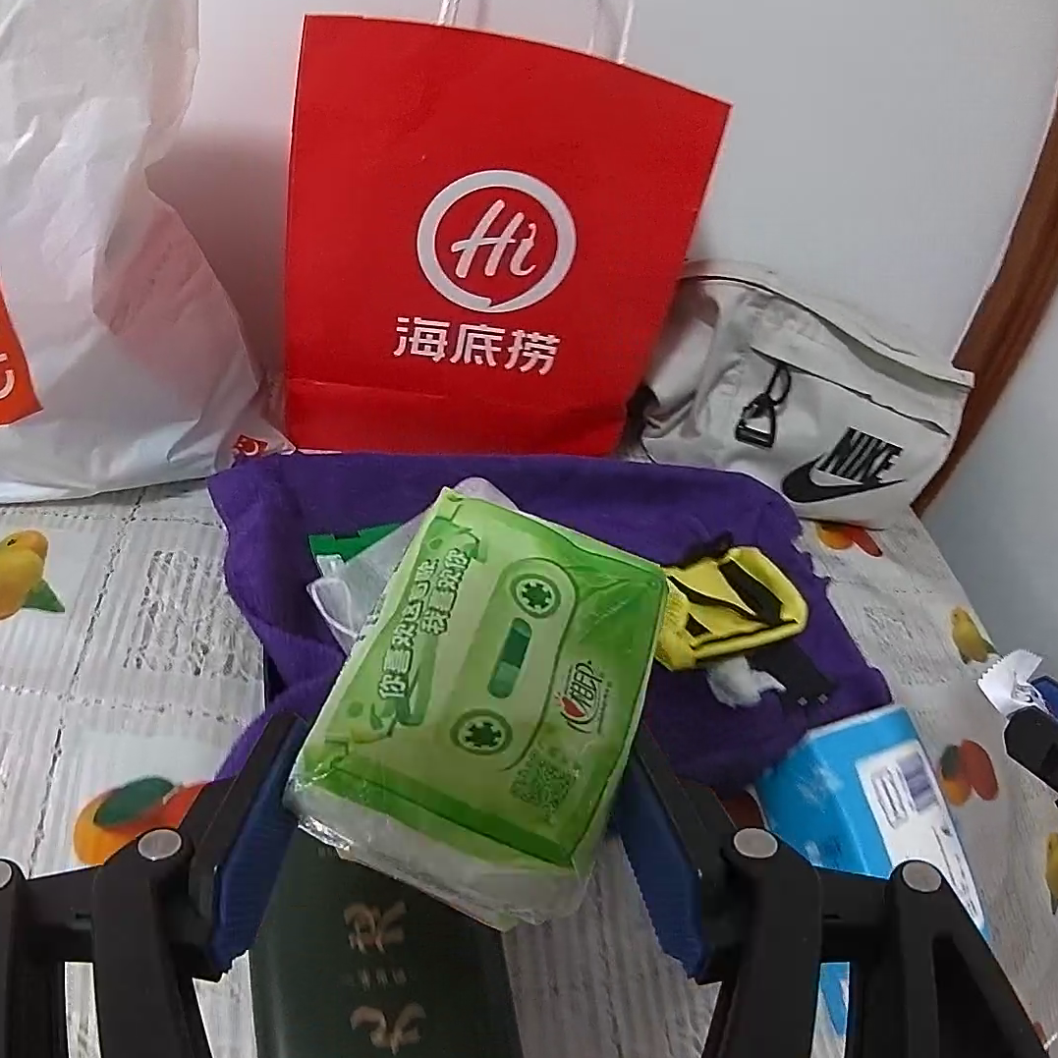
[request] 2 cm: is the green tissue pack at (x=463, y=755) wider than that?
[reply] yes
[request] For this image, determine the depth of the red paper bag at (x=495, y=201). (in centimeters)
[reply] roughly 27.2 cm
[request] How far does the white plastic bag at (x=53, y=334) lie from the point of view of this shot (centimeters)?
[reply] roughly 21.3 cm
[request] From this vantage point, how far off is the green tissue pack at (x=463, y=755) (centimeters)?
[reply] roughly 9.7 cm
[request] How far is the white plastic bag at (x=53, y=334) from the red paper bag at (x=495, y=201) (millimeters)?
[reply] roughly 227 mm
